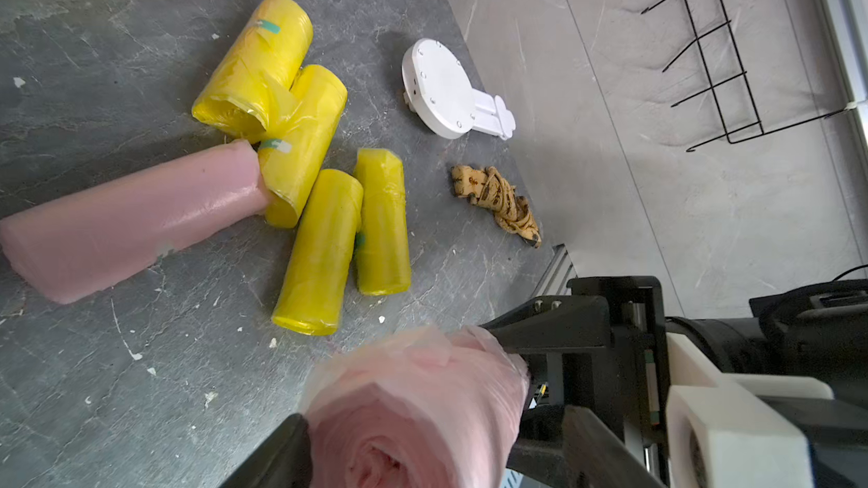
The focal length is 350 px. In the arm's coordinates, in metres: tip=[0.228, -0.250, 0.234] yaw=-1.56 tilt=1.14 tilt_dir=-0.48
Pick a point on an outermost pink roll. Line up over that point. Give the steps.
Outermost pink roll: at (85, 240)
Spot straight below the gripper: (201, 427)
Error right in the image ≈ -0.089 m
Error up in the image ≈ 0.085 m
Image right, in the arm's axes = (cos(yaw), sin(yaw)) = (cos(-1.56), sin(-1.56)) = (0.011, -1.000)
Image up, in the arm's axes = (-sin(yaw), cos(yaw)) = (1.000, 0.011)
Move = error right × image right + error up × image up = -0.089 × (0.011, -1.000) + 0.085 × (1.000, 0.011) = (0.084, 0.090) m
New position = tip + move = (0.228, -0.250) + (0.084, 0.090) = (0.312, -0.160) m
Length of the move = √(0.084² + 0.090²) = 0.123 m
Lined up before moving (within 0.02 m)? 0.123 ≥ 0.02, so no
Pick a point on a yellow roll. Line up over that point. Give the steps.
Yellow roll: at (310, 300)
Spot straight below the gripper: (201, 427)
Error right in the image ≈ 0.041 m
Error up in the image ≈ 0.084 m
Image right, in the arm's axes = (cos(yaw), sin(yaw)) = (cos(-1.56), sin(-1.56)) = (0.011, -1.000)
Image up, in the arm's axes = (-sin(yaw), cos(yaw)) = (1.000, 0.011)
Move = error right × image right + error up × image up = 0.041 × (0.011, -1.000) + 0.084 × (1.000, 0.011) = (0.084, -0.040) m
New position = tip + move = (0.228, -0.250) + (0.084, -0.040) = (0.312, -0.290) m
Length of the move = √(0.084² + (-0.040)²) = 0.093 m
Lined up before moving (within 0.02 m)? 0.093 ≥ 0.02, so no
